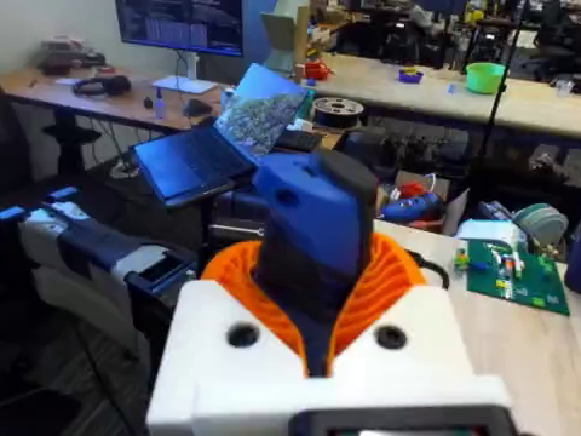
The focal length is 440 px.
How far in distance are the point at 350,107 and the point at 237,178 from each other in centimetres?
81.4

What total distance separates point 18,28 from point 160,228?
115.3 cm

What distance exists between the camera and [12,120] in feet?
5.84

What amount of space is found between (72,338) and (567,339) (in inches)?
65.87

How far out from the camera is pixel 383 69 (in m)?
2.64

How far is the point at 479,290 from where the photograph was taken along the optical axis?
2.431 ft

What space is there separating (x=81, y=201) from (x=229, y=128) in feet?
2.56

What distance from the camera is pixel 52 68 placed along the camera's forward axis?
6.978 feet

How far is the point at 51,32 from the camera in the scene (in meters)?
2.27

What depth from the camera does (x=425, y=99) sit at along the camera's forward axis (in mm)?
2141

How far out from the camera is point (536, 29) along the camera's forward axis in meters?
6.32

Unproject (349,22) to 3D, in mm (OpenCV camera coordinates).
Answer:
(582, -1938, 4339)

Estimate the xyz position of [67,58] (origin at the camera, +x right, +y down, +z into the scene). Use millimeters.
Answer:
(-1085, -776, 2172)

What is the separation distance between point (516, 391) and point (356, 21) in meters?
4.45

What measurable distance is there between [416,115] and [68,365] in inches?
69.99

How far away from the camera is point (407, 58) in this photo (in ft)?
9.22

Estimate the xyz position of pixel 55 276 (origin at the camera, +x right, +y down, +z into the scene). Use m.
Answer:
(-0.263, 0.066, 0.504)

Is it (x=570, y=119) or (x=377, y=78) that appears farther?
(x=377, y=78)

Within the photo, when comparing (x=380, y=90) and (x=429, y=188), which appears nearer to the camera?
(x=429, y=188)

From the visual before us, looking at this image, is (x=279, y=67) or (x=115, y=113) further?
(x=279, y=67)

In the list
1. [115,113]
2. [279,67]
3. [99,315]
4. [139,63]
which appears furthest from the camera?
[139,63]

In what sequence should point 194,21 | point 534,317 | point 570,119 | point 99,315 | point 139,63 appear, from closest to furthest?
point 99,315 → point 534,317 → point 194,21 → point 570,119 → point 139,63

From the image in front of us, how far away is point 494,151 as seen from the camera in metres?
2.48
